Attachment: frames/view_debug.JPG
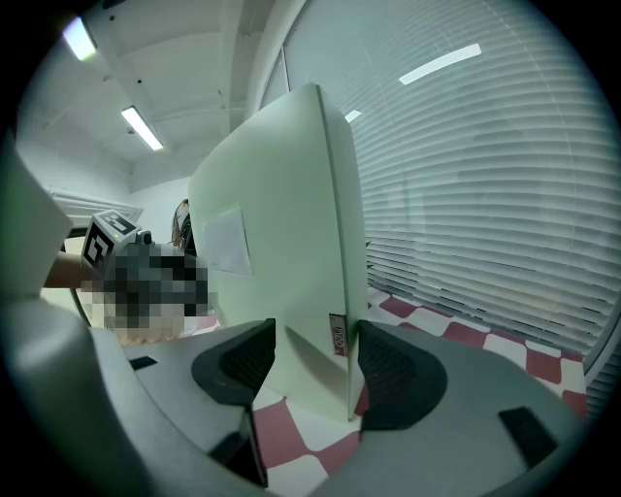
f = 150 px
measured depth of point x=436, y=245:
286 mm
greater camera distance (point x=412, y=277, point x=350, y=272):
point x=412, y=277
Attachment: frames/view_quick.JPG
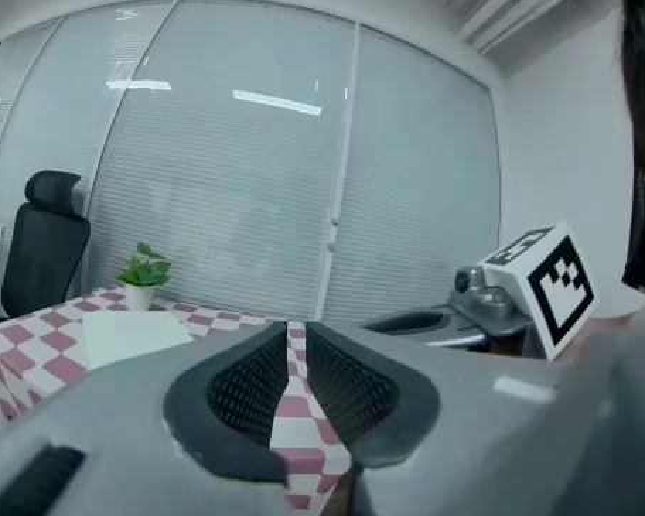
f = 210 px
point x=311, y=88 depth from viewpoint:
815 mm
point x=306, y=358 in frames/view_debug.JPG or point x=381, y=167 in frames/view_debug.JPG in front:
point x=306, y=358 in frames/view_debug.JPG
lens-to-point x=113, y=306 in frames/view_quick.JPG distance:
517 mm
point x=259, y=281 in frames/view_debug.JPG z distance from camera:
109 mm
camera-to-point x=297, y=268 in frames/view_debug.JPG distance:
92 mm
